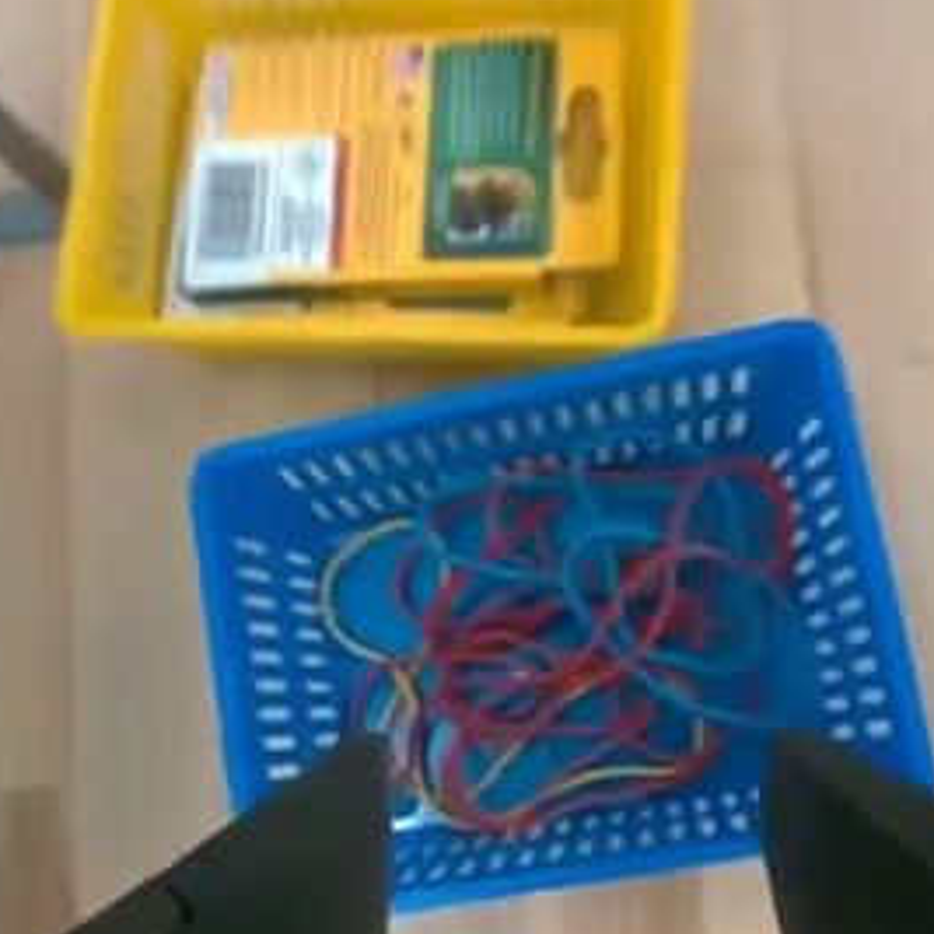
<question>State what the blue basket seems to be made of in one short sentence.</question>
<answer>It seems to be made of plastic.</answer>
<question>How far is the item @ (393, 166) from where the picture was taken (centimetres)?</question>
<answer>Maybe 29.8cm.</answer>
<question>How wide does the blue basket @ (264, 701) measure (centimetres)?</question>
<answer>The blue basket @ (264, 701): about 15.3cm.</answer>
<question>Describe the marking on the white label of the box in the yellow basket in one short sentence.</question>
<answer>The white label has a dark barcode printed on it.</answer>
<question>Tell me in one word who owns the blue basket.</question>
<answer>Unknown</answer>
<question>Looking at this photo, what's the depth of the blue basket @ (264, 701) (centimetres)?</question>
<answer>Looks like 27.5cm.</answer>
